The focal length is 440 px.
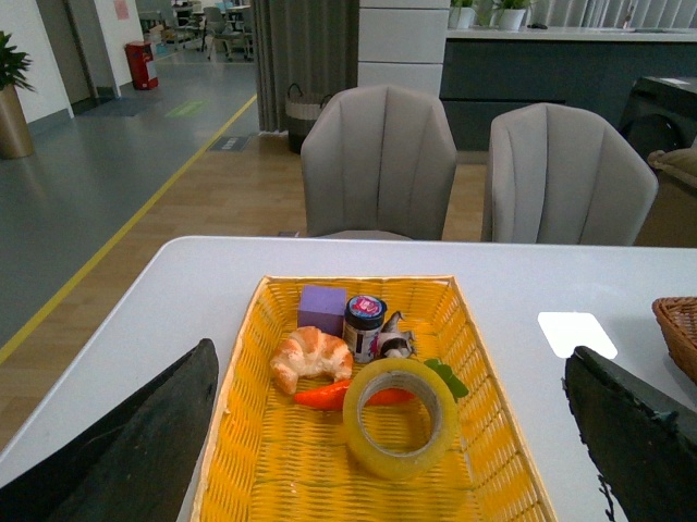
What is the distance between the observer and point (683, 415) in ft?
0.245

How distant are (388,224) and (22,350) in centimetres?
143.8

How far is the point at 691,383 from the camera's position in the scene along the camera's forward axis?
542 millimetres

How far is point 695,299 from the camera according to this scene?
0.592m

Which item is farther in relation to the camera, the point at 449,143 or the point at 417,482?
the point at 449,143

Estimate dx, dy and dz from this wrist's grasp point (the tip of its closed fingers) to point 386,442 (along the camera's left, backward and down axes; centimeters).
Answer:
(-3.2, -35.8, 16.4)

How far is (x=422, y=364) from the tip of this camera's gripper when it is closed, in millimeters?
353

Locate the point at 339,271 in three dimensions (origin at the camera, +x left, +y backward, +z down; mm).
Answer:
(15, -763, 8)

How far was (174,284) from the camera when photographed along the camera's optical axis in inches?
28.72

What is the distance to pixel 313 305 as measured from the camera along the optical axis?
55.1 cm

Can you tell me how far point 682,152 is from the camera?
159.0 centimetres

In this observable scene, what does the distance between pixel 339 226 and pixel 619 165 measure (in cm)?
76.6

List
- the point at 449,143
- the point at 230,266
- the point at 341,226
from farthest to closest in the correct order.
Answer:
the point at 341,226, the point at 449,143, the point at 230,266

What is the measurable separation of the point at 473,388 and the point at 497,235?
67.4cm

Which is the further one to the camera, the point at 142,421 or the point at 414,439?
the point at 414,439

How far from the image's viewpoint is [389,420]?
48.2cm

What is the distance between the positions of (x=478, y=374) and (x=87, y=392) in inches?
18.36

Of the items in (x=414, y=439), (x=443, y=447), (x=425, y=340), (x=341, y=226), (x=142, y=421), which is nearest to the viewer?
(x=142, y=421)

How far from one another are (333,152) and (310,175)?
0.089 m

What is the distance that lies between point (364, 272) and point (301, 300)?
22.1 centimetres

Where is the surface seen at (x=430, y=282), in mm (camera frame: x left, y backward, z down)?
(-116, -612, 21)

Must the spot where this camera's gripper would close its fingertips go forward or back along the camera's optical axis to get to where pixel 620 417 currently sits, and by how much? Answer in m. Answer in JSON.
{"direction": "back", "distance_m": 0.020}

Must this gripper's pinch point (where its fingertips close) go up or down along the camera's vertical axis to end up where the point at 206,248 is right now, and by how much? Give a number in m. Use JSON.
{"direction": "up", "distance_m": 0.057}

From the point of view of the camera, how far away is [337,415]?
0.487m

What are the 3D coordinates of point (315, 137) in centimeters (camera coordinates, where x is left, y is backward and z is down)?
(8.7, -116.2, -34.7)

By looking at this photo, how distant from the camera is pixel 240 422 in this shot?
1.407ft

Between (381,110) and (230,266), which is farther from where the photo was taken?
(381,110)
